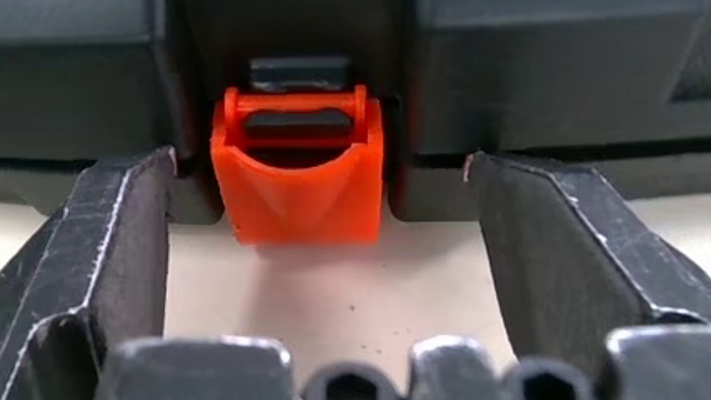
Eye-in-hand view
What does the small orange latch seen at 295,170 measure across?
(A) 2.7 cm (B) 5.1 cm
(A)
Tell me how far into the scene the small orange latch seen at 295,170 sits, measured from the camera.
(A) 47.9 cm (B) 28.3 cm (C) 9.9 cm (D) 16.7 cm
(C)
